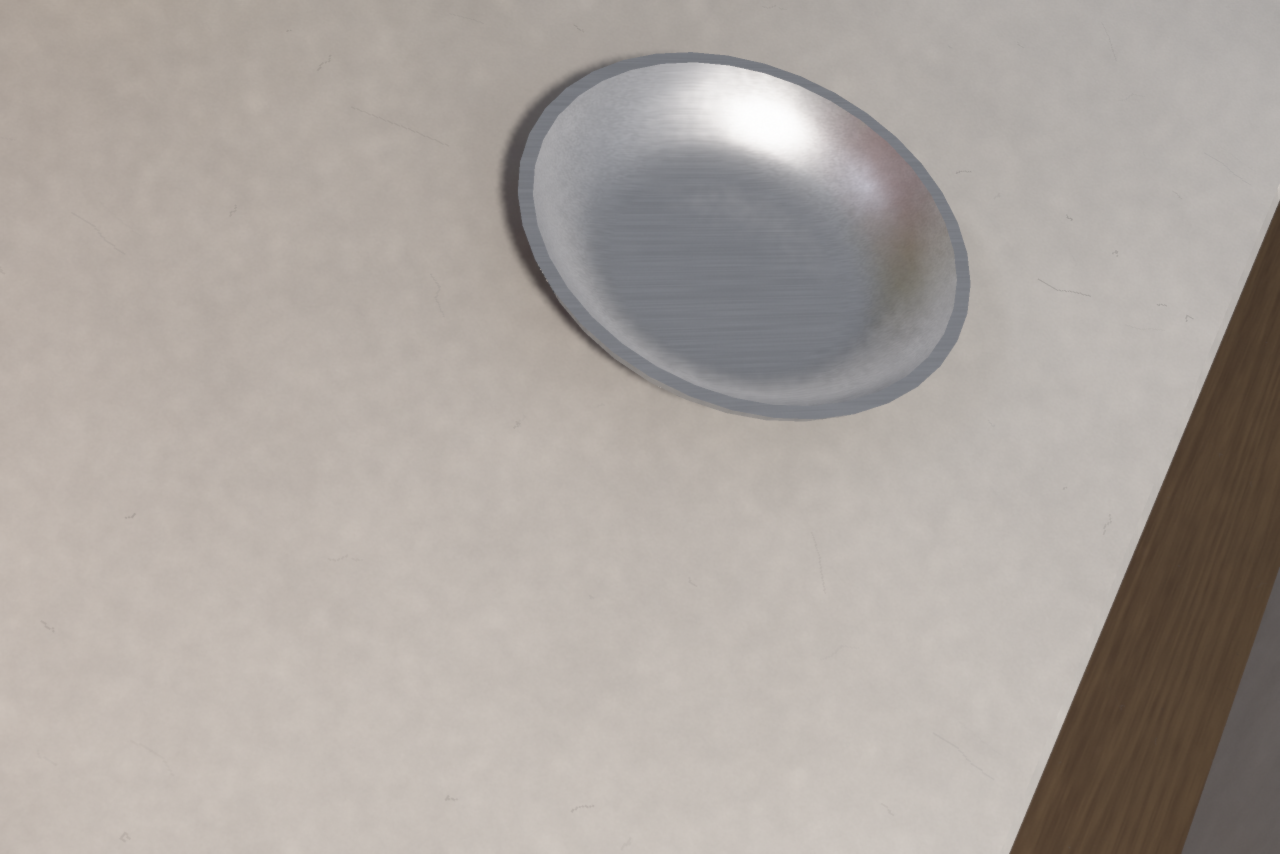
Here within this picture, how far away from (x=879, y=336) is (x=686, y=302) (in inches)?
1.58

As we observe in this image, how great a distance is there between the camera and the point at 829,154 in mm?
414

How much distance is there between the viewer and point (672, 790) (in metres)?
0.330

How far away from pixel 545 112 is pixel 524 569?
9.7 centimetres

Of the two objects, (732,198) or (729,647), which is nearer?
(729,647)

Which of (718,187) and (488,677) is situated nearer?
(488,677)

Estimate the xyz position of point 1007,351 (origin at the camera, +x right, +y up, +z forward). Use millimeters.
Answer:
(78, 16, 411)

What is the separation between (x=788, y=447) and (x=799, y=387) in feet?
0.040

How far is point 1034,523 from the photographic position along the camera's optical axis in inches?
15.19

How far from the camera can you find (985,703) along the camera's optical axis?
358 millimetres

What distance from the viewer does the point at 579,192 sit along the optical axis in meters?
0.393

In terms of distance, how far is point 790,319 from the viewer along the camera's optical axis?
394mm

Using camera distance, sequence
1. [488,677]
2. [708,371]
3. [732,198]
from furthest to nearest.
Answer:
[732,198]
[708,371]
[488,677]

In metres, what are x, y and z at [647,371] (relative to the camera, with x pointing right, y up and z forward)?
(0.001, 0.010, 0.356)

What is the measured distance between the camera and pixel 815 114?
413 millimetres

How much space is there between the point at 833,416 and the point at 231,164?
12.9 cm

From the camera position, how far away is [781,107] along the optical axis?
414mm

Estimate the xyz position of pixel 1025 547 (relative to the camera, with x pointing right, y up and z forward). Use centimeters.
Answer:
(7.6, -2.4, 38.2)

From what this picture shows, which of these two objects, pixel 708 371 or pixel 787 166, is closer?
pixel 708 371

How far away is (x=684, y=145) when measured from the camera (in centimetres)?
41.1

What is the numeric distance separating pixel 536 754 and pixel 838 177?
5.96 inches

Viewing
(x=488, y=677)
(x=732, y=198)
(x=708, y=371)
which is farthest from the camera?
(x=732, y=198)
